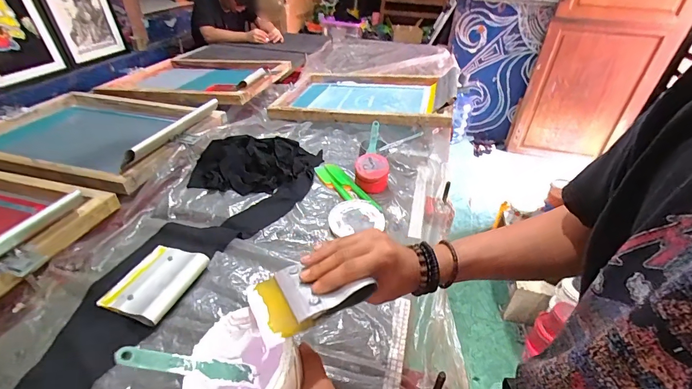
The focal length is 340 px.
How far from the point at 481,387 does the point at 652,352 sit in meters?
1.44

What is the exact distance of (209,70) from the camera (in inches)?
71.00

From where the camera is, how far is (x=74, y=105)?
54.50 inches

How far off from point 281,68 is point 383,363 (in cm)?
146.5

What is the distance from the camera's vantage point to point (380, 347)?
0.57 metres

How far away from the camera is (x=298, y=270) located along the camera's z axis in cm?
41.7

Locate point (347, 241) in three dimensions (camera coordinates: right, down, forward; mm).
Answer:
(1, 57, 415)

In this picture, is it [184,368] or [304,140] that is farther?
[304,140]

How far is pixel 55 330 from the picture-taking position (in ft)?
1.92

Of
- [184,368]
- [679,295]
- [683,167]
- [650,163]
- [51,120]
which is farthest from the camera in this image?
[51,120]

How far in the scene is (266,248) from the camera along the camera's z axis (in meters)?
0.75

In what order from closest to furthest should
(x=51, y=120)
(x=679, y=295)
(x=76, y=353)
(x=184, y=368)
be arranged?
1. (x=679, y=295)
2. (x=184, y=368)
3. (x=76, y=353)
4. (x=51, y=120)

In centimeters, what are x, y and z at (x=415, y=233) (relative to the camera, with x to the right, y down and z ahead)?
(16.6, 9.3, 81.0)

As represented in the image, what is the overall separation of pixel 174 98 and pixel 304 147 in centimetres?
60.9

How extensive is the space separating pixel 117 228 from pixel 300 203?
434 millimetres

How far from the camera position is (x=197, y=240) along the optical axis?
2.470 ft

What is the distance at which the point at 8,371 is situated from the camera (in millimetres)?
529

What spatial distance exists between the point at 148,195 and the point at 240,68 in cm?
110.3

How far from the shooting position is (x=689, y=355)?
178 millimetres

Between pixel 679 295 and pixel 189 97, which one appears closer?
pixel 679 295

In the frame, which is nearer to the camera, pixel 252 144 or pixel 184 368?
pixel 184 368

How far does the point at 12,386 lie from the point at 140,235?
338mm

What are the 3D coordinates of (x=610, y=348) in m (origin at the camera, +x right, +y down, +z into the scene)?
(0.163, 0.095, 0.210)
